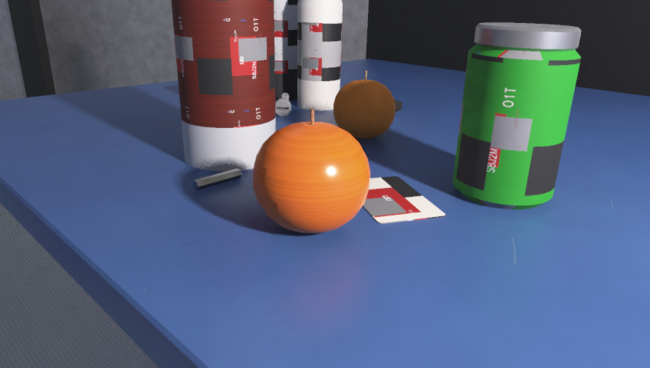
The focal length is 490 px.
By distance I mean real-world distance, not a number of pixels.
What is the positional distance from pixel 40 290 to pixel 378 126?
1294mm

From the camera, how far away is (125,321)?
0.271 metres

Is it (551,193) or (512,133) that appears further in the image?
(551,193)

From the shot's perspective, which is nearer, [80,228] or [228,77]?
[80,228]

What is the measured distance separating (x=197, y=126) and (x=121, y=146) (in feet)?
0.403

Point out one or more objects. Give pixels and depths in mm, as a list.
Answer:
- card [397, 202]: 385 mm
- jar [515, 113]: 347 mm
- bolt [283, 105]: 635 mm

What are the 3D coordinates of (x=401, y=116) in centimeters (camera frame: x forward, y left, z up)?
(65.6, -10.1, 8.9)

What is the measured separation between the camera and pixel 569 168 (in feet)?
1.552

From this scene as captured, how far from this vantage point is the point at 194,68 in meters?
0.415

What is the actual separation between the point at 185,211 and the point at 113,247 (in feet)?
0.205

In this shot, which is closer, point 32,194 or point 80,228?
point 80,228

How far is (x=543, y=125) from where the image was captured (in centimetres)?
34.9

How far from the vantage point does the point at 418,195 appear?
1.304ft

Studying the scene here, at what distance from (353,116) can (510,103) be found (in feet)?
0.658

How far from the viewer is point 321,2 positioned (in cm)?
63.0

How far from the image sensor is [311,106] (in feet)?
2.228

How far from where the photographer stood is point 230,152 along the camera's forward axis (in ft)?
1.436

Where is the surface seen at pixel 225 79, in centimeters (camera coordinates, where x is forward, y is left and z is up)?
(41.5, 8.3, 8.8)
